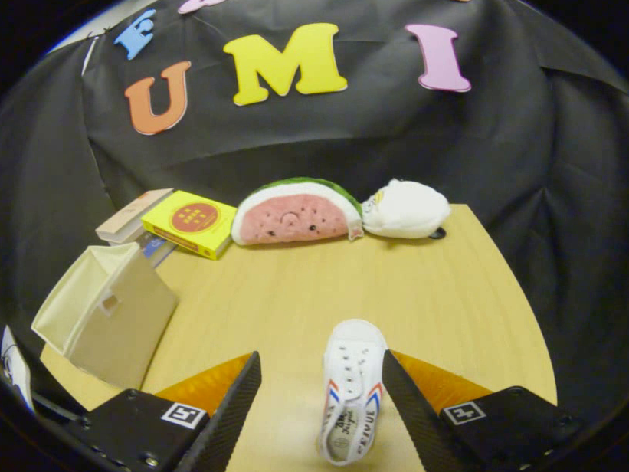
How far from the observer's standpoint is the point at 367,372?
0.23m

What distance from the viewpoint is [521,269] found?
2.360 ft

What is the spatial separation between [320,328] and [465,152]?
2.365 feet

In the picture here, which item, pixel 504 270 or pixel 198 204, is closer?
pixel 504 270

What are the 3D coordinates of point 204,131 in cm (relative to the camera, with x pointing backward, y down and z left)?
(-70.7, -41.0, 37.7)

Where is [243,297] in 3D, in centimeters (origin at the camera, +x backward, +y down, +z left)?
(-42.2, 12.6, 13.0)

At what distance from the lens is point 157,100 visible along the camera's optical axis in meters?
0.64

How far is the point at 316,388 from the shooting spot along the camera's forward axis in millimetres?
254

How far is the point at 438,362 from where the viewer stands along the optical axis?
25.3 cm

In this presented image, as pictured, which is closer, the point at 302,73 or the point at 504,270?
the point at 504,270

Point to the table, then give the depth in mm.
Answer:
[443, 305], 338 mm

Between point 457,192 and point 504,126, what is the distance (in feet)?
1.10

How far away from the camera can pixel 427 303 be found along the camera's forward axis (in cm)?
34.8

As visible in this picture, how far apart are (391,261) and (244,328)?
299mm

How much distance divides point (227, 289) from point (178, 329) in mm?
135

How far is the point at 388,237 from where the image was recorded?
1.722ft

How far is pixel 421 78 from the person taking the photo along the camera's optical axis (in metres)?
0.52

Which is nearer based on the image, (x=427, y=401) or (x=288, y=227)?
(x=427, y=401)
